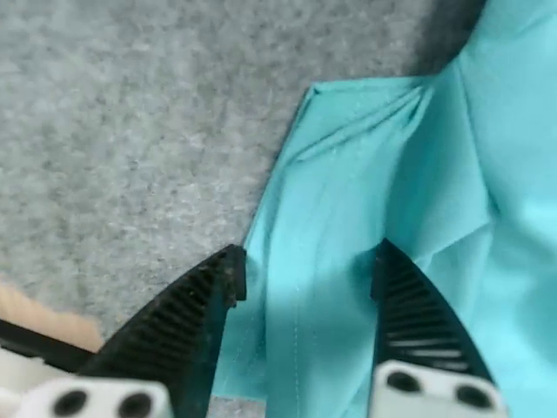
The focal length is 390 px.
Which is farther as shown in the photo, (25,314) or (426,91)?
(25,314)

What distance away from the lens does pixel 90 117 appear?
0.10m

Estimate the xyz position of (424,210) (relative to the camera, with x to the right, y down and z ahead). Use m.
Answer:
(0.041, 0.002, 0.108)

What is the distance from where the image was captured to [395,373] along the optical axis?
0.254ft

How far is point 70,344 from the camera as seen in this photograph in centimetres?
13.8

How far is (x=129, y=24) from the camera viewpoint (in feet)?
0.29

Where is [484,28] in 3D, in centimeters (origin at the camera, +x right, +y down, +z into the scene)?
(4.8, -4.0, 9.0)

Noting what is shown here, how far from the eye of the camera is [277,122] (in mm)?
99

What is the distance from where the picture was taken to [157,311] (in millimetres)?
97

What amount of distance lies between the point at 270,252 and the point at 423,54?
2.61 inches

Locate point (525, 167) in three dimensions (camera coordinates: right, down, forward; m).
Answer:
(0.065, -0.010, 0.103)

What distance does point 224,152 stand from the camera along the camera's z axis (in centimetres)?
10.3

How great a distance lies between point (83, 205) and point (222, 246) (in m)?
0.04

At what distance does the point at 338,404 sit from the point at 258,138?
9.3cm

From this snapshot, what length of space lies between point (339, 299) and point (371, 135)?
5.1 centimetres

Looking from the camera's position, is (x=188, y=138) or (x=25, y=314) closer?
(x=188, y=138)

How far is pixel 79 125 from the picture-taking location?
9.9 cm

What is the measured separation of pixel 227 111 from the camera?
9.7cm

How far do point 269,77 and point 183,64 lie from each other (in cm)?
2.0

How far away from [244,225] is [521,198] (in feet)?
0.25
